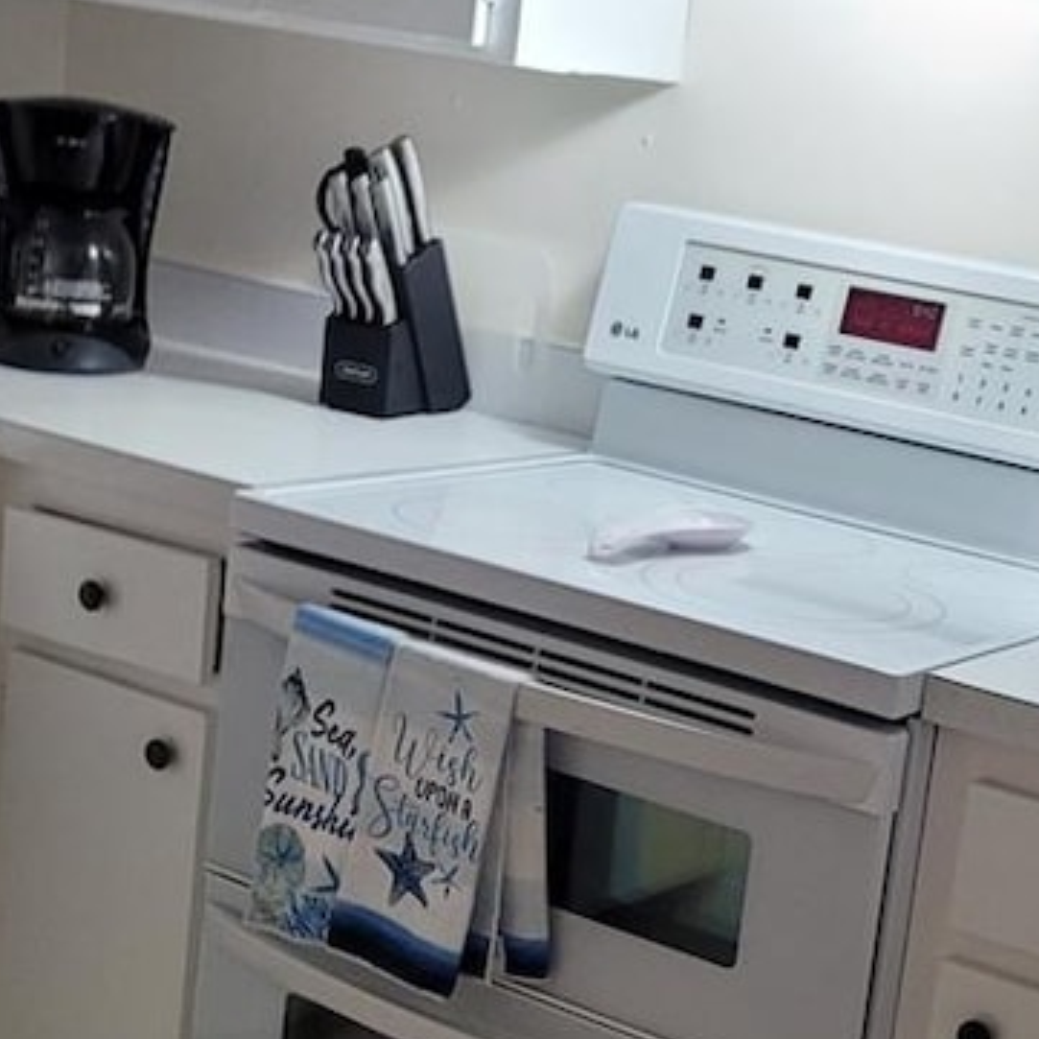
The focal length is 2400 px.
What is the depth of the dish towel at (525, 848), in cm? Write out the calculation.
Endpoints: (522, 717), (520, 978)
True size ~ 23.7 cm
Apparent size = sqrt((522 - 520)**2 + (978 - 717)**2) = 261 px
Depth = focal length * true size / apparent size = 2400 * 23.7 / 261 = 217.9 cm
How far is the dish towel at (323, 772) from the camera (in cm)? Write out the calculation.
Endpoints: (349, 613), (280, 932)
True size ~ 31.0 cm
Apparent size = sqrt((349 - 280)**2 + (932 - 613)**2) = 326 px
Depth = focal length * true size / apparent size = 2400 * 31.0 / 326 = 228.2 cm
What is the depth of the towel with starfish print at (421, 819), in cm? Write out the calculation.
Endpoints: (459, 661), (390, 973)
True size ~ 29.4 cm
Apparent size = sqrt((459 - 390)**2 + (973 - 661)**2) = 320 px
Depth = focal length * true size / apparent size = 2400 * 29.4 / 320 = 220.5 cm
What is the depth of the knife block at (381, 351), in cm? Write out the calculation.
Endpoints: (432, 237), (432, 415)
True size ~ 21.8 cm
Apparent size = 415 - 237 = 178 px
Depth = focal length * true size / apparent size = 2400 * 21.8 / 178 = 293.9 cm
